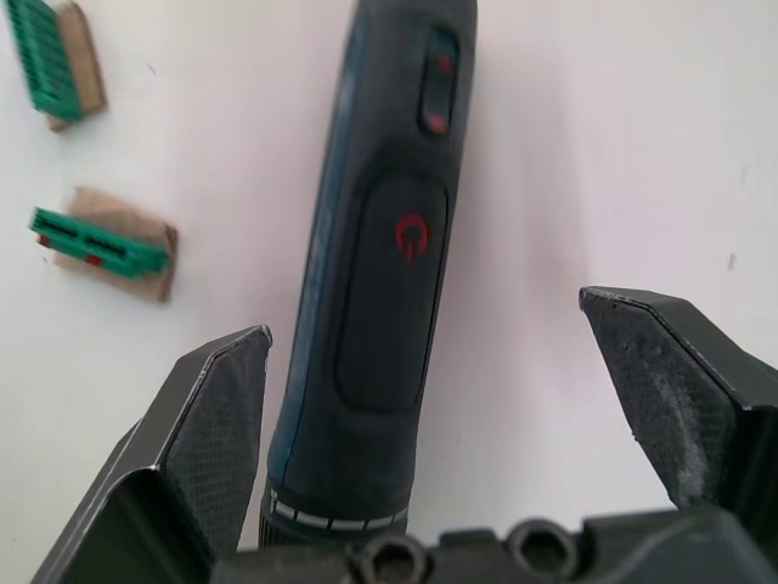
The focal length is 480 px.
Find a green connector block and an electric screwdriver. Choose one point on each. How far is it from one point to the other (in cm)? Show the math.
Green connector block: at (68, 236), depth ≈ 14.4 cm
Electric screwdriver: at (342, 461), depth ≈ 10.5 cm
Offset in the image plane ≈ 10.4 cm
Depth offset = 14.4 − 10.5 = 3.9 cm
Straight-line distance = √(offset in the image plane² + depth offset²) = √(10.4² + 3.9²) = 11.1 cm
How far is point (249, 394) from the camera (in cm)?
10.2
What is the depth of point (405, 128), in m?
0.107
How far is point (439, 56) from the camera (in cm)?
10.9
